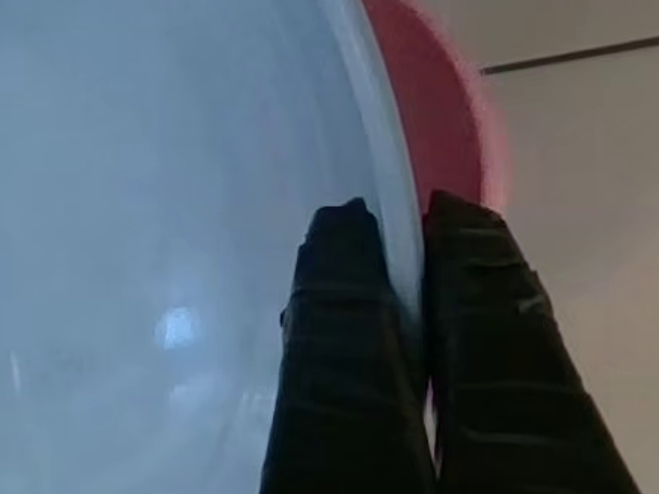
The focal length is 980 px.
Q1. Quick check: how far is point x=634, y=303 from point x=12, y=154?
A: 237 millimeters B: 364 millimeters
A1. A

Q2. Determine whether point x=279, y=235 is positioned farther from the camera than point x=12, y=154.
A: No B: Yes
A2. A

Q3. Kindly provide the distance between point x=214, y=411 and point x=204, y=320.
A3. 16 millimeters

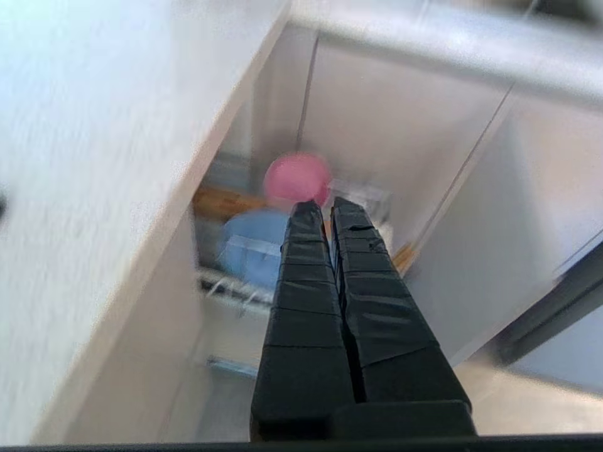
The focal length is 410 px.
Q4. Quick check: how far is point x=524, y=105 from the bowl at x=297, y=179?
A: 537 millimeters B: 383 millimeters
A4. B

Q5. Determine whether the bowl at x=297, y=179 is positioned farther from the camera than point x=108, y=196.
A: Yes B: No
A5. A

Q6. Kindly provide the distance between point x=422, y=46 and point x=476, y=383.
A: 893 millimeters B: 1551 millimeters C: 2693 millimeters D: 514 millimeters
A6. A

